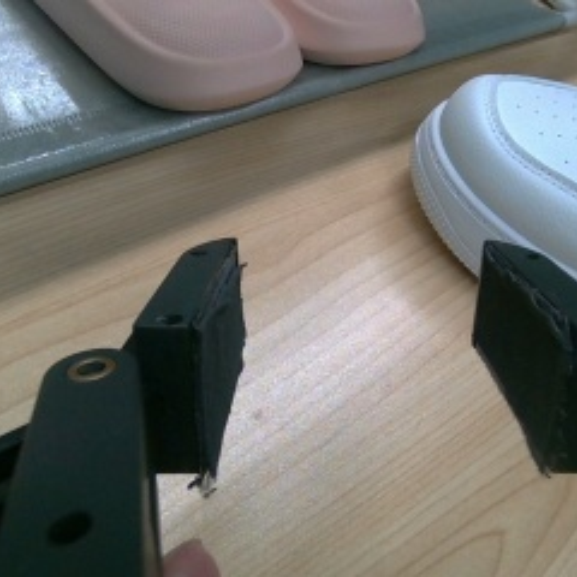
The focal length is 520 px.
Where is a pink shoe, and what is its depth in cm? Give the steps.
Position in the image: (200, 54)
Edge pixels: (87, 55), (299, 55)
Size in pixels = 299 - 87 = 212 px
Actual size ≈ 9.3 cm
Depth = focal length · actual size / size in pixels = 520 · 9.3 / 212 = 22.8 cm
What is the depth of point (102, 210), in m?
0.201
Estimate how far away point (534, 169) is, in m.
0.196
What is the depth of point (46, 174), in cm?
20.0
